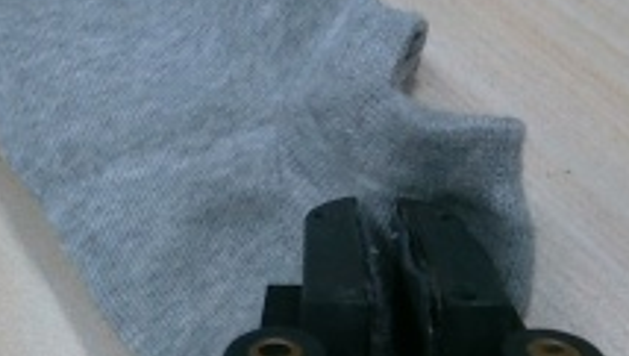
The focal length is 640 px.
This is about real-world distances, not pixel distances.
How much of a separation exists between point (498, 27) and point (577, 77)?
0.022 meters

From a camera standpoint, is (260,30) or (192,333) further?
(260,30)

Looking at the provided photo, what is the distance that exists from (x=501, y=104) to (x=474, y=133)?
5.1 centimetres

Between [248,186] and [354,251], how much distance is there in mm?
36

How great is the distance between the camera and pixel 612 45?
0.472ft

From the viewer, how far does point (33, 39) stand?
136mm

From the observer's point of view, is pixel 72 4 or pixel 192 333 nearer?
pixel 192 333

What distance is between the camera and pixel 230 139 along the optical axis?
0.119 m

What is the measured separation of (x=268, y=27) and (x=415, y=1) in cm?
4.5

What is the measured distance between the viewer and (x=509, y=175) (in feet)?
0.300

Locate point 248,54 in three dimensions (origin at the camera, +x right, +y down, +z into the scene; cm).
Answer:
(-1.4, -2.6, 13.5)

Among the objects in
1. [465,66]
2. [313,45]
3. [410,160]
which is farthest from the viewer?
[465,66]

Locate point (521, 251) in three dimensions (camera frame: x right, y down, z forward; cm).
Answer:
(3.0, 1.1, 9.2)

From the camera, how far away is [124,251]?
0.105 meters

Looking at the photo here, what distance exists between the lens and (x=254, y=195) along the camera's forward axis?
0.365 ft

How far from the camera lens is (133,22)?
0.486ft

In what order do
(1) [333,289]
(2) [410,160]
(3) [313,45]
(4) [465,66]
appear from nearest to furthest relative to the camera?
(1) [333,289]
(2) [410,160]
(3) [313,45]
(4) [465,66]

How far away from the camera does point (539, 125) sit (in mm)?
135

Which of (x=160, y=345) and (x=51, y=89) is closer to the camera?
(x=160, y=345)

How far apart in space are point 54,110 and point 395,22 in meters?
0.067

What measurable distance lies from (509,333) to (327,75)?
0.199ft

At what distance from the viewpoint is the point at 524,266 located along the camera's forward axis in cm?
9.3

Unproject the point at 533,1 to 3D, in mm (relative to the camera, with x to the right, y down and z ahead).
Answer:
(52, -42, 152)
